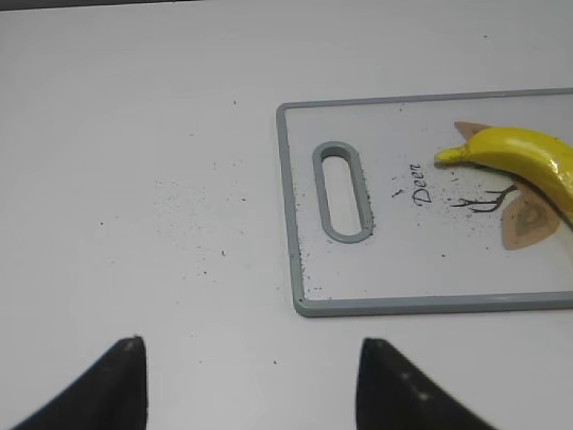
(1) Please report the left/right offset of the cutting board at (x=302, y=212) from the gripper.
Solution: right 4.5 centimetres
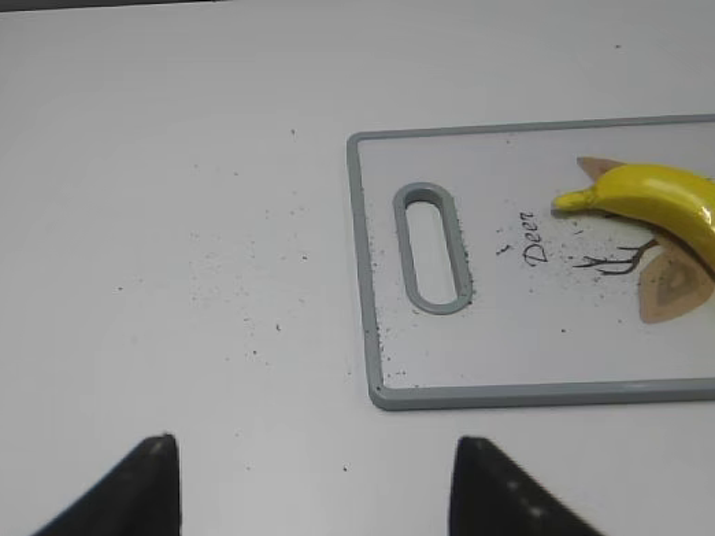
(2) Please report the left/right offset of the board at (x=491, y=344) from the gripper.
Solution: right 10.4 centimetres
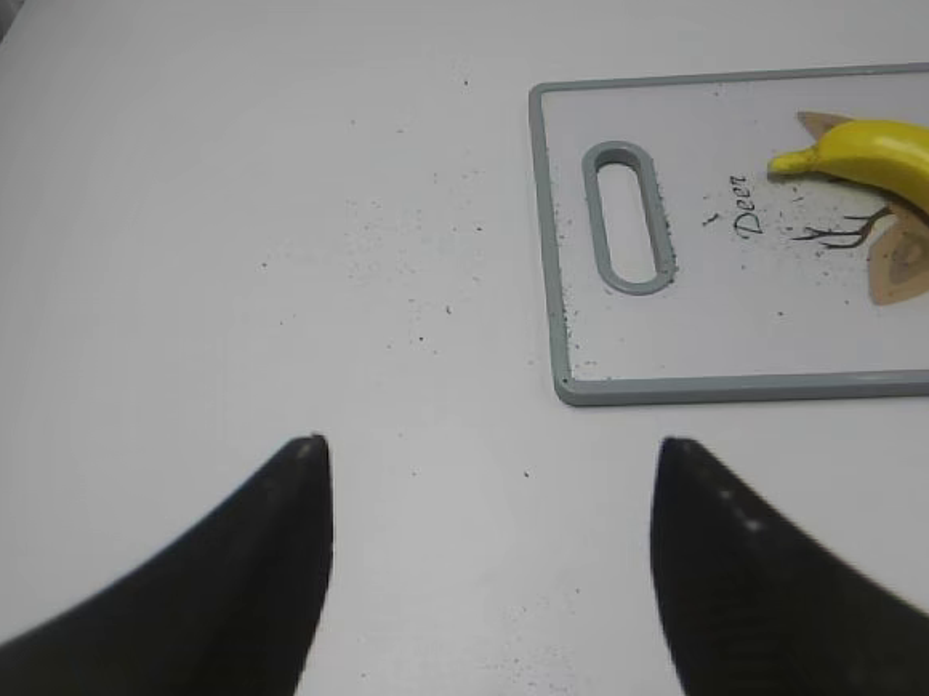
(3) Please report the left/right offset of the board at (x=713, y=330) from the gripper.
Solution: right 11.2 centimetres
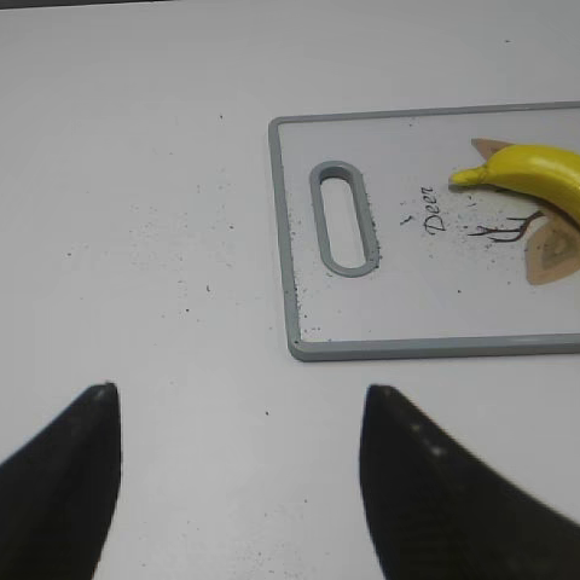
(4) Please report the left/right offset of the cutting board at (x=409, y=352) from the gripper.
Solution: right 10.7 centimetres
